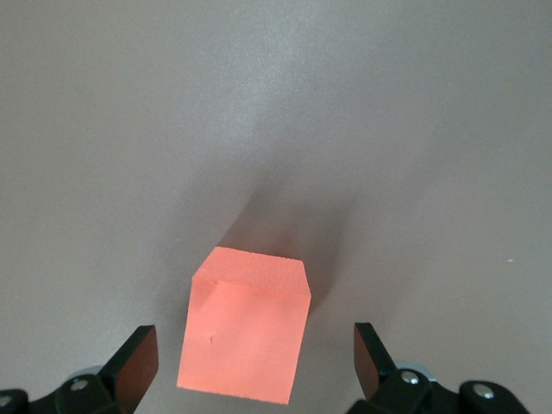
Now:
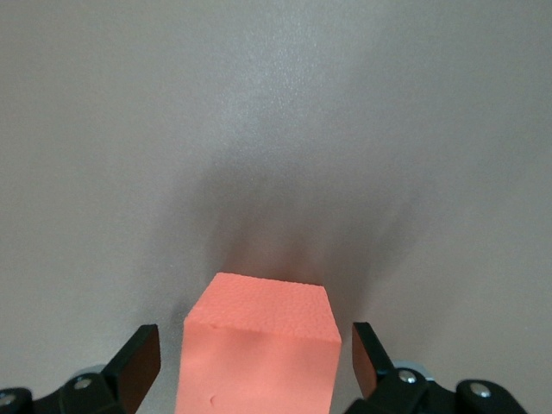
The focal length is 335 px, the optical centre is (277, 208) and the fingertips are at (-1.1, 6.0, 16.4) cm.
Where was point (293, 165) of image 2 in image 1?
[281, 160]
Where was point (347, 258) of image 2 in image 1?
[322, 238]
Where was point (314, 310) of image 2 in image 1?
[292, 275]
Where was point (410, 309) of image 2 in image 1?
[373, 282]
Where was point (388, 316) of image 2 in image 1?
[354, 287]
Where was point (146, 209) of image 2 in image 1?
[158, 192]
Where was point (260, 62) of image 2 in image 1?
[257, 75]
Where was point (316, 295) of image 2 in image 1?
[296, 266]
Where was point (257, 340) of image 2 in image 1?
[247, 294]
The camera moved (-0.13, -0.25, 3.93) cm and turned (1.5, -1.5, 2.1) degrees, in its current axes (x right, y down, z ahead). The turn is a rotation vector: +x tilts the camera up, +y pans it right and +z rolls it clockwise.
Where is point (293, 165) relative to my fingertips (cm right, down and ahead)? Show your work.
Match in image 1: (281, 160)
Lens distortion: small
With the camera's turn undone = (281, 160) rotated by (-1.5, 1.5, -2.1) degrees = (288, 169)
Shift in x = 288 - 293 = -5 px, too small to triangulate
Depth ~ 17.3 cm
Right of the camera = (x - centre x) * depth / focal length = (293 - 277) * 17.3 / 335 = 0.8 cm
Down from the camera = (y - centre y) * depth / focal length = (165 - 208) * 17.3 / 335 = -2.2 cm
Offset = (right, down, depth) - fingertips = (0.8, -2.2, 17.3) - (-1.1, 6.0, 16.4) = (1.9, -8.2, 0.9) cm
Between the fingers? no
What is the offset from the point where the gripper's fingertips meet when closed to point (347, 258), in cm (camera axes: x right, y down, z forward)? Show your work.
Match in image 1: (322, 238)
Lens distortion: small
With the camera's turn undone = (322, 238) rotated by (-1.5, 1.5, -2.1) degrees = (332, 245)
Shift in x = 332 - 347 = -15 px
Pixels from centre = 332 - 277 = 55 px
Depth = (focal length * move right - pixels from centre * move ahead) / shift = (335 * (-0.13) - 55 * 3.93) / (-15) = (-43.55 - 216.15) / (-15) = -259.7 / (-15) = 17.3 cm
Right of the camera = (x - centre x) * depth / focal length = (347 - 277) * 17.3 / 335 = 3.6 cm
Down from the camera = (y - centre y) * depth / focal length = (258 - 208) * 17.3 / 335 = 2.6 cm
Offset = (right, down, depth) - fingertips = (3.6, 2.6, 17.3) - (-1.1, 6.0, 16.4) = (4.7, -3.4, 0.9) cm
Between the fingers? no
